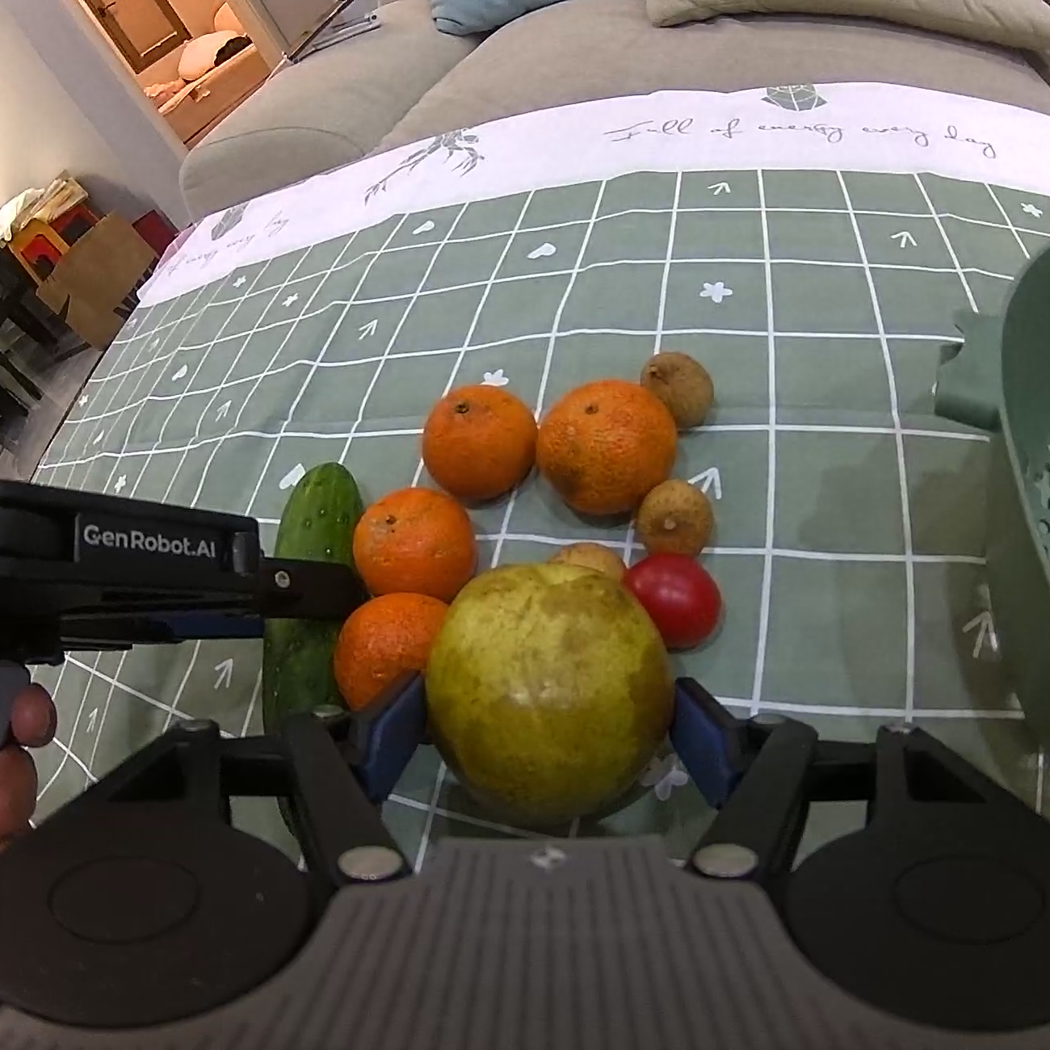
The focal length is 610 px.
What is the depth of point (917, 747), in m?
0.08
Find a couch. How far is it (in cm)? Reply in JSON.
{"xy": [404, 81], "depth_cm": 58.9}
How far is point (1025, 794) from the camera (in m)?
0.13
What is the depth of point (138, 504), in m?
0.11
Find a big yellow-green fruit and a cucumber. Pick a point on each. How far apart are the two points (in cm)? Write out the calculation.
Big yellow-green fruit: at (548, 679), depth ~ 11.5 cm
Cucumber: at (323, 508), depth ~ 22.3 cm
Gap in the image plane ~ 9.6 cm
Depth gap = 22.3 - 11.5 = 10.8 cm
Total distance = sqrt(gap in the image plane**2 + depth gap**2) = sqrt(9.6**2 + 10.8**2) = 14.4 cm
